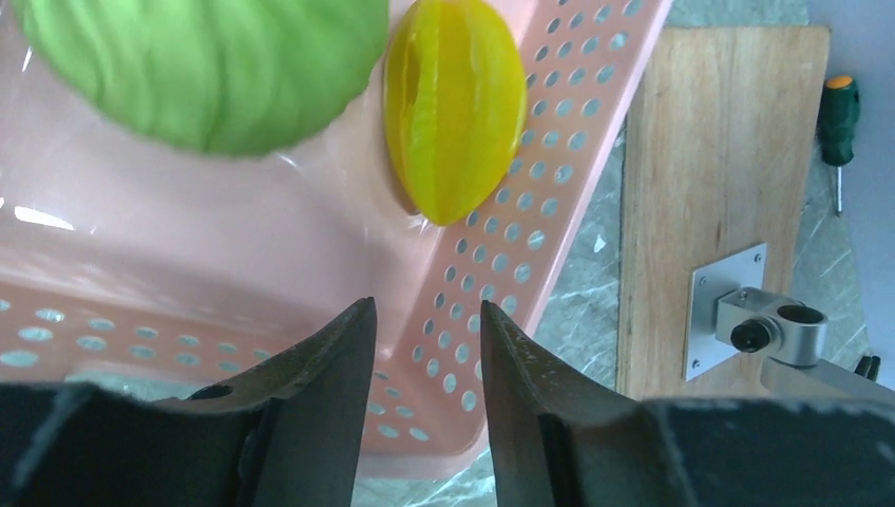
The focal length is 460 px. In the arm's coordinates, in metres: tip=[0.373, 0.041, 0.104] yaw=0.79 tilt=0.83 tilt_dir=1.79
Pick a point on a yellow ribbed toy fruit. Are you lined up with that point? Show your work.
Yellow ribbed toy fruit: at (455, 74)
Where the gripper would land if lowered straight down: (344, 259)
Gap right in the picture ≈ 0.031 m
Gap up in the picture ≈ 0.081 m
Picture right, in the arm's axes = (cos(yaw), sin(yaw)) = (cos(0.79), sin(0.79)) = (0.704, 0.710)
Picture up, in the arm's axes = (-sin(yaw), cos(yaw)) = (-0.710, 0.704)
Move = gap right · picture right + gap up · picture up = 0.031 · (0.704, 0.710) + 0.081 · (-0.710, 0.704) = (-0.036, 0.079) m
New position = tip + move = (0.373, 0.041) + (-0.036, 0.079) = (0.337, 0.120) m
Distance to move = √((-0.036)² + 0.079²) = 0.087 m
Lined up (within 0.02 m)? 0.087 ≥ 0.02, so no
